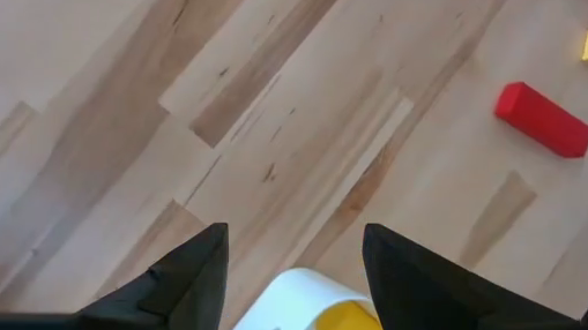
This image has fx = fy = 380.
The estimated depth of the spot at pixel (461, 195) from the camera is 284 mm.
From the viewpoint of this photo, the spot at pixel (193, 145) is 229 mm away.
Straight-line distance, the spot at pixel (193, 145) to the spot at pixel (45, 169): 85 mm.
The depth gap between the spot at pixel (96, 274) and the farther spot at pixel (575, 82) is 99 mm.
Looking at the spot at pixel (229, 195) and the spot at pixel (501, 215), the one further back is the spot at pixel (501, 215).
By my estimate, the spot at pixel (45, 169) is 205 mm from the camera.
